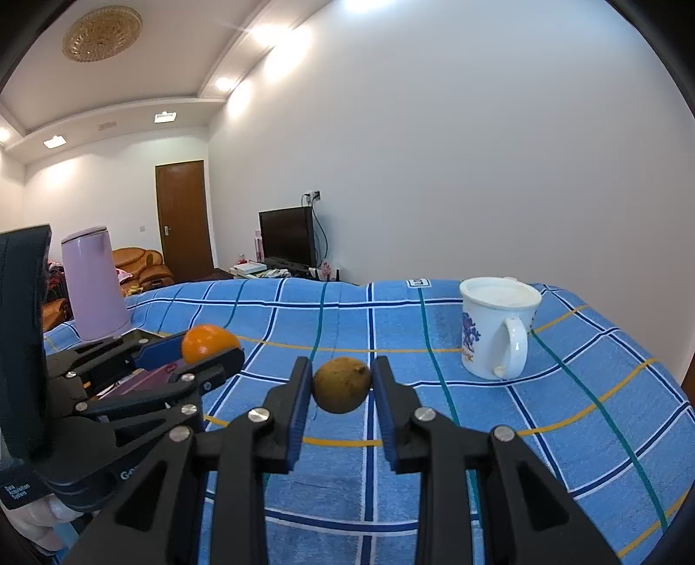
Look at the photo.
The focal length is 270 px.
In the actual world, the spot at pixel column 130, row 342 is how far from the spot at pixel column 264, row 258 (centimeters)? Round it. 243cm
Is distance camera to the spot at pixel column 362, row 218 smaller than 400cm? yes
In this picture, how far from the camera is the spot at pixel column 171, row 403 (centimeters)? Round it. 10cm
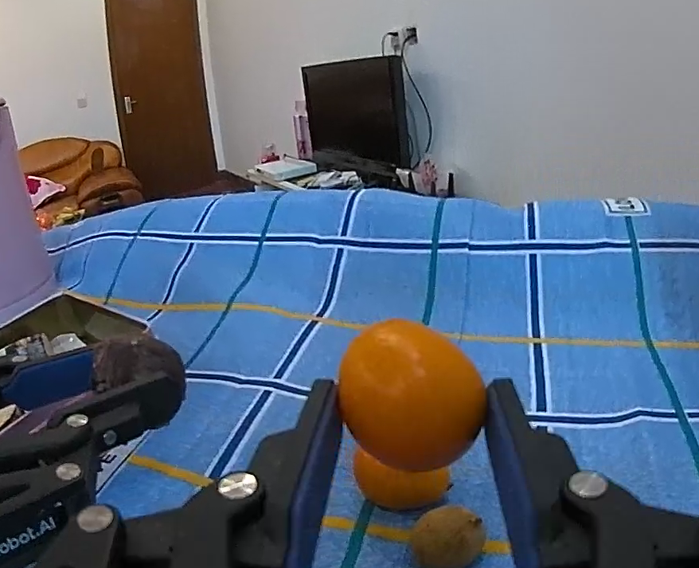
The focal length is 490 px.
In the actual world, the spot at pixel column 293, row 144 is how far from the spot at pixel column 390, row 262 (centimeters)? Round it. 279cm
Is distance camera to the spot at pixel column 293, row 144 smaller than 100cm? no
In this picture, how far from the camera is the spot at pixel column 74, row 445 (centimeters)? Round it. 12cm
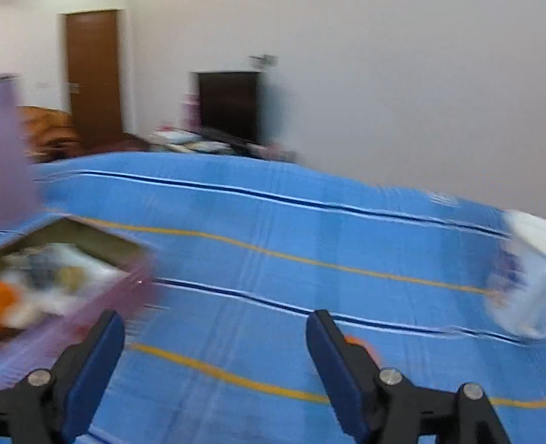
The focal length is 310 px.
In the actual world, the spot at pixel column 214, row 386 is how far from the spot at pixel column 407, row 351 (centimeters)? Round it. 15cm
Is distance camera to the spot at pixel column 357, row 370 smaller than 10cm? yes
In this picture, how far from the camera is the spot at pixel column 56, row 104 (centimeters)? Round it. 321cm
